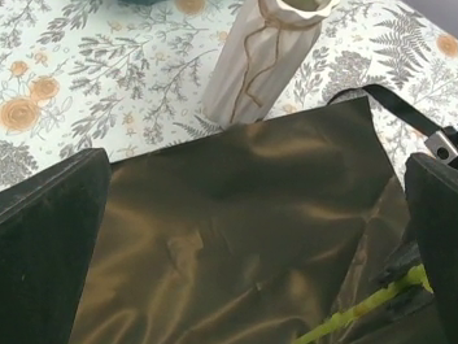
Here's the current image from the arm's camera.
my fingertips and the vase located at (x=274, y=35): how far apart? Give it in m. Use a full sentence. The separation between the fingertips and the vase located at (x=274, y=35) measures 0.315 metres.
